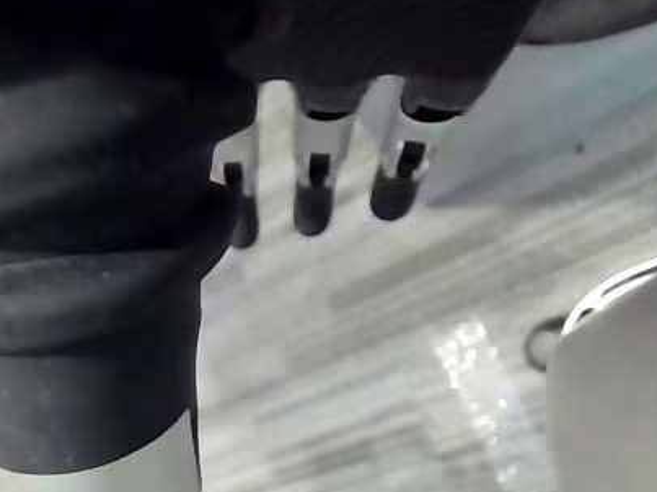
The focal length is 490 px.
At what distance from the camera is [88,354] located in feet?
0.19

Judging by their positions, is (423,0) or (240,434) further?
(240,434)

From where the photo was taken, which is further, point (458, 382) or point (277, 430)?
point (277, 430)

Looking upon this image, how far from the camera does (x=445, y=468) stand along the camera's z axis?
582mm

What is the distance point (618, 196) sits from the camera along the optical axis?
22.07 inches

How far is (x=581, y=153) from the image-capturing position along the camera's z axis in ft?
1.89

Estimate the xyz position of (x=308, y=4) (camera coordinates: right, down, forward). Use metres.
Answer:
(-0.003, -0.033, 0.070)

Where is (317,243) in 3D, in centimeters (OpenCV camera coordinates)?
(-1.5, -0.3, 68.0)

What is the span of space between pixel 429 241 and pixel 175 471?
571 mm

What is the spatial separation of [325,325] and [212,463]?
275 mm

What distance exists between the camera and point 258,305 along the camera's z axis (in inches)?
27.55

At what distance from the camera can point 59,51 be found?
0.05 metres

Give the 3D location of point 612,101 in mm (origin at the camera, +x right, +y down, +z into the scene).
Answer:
(298, -151, 572)

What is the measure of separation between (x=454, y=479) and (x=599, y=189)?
14.24 inches

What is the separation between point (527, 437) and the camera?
55.6cm

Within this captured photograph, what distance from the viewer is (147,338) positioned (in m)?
0.06

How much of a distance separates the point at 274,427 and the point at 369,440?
13.6cm

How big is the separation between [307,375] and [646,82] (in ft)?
1.65

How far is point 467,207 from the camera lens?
0.61 m

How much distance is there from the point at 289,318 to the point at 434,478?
0.27m

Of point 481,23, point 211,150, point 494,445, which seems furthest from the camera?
point 494,445

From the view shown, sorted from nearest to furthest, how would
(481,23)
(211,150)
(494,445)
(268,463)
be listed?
(211,150) → (481,23) → (494,445) → (268,463)

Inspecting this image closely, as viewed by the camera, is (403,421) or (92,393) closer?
(92,393)
